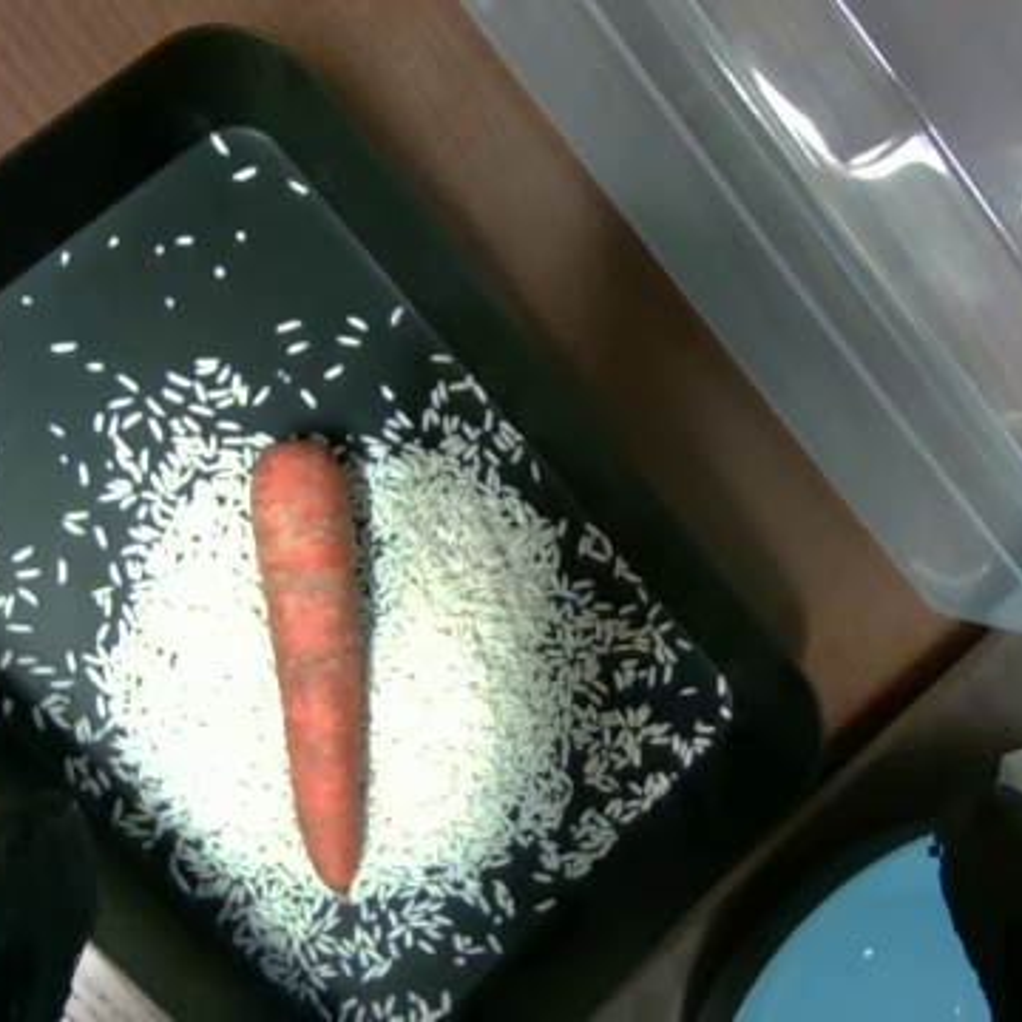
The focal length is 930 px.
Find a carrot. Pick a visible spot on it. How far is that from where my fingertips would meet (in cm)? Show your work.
Where the fingertips would meet: at (502, 838), depth ≈ 9.5 cm
Carrot: at (299, 492), depth ≈ 25.3 cm
Ahead = object depth - fingertip depth = 25.3 - 9.5 = 15.8 cm
Right of the fingertips ≈ -5.7 cm
Down from the fingertips ≈ -3.9 cm
Distance = √(ahead² + right² + down²) = √(15.8² + (-5.7)² + (-3.9)²) = 17.2 cm
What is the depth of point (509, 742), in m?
0.29
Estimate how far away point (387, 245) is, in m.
0.28
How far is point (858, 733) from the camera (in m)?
0.32
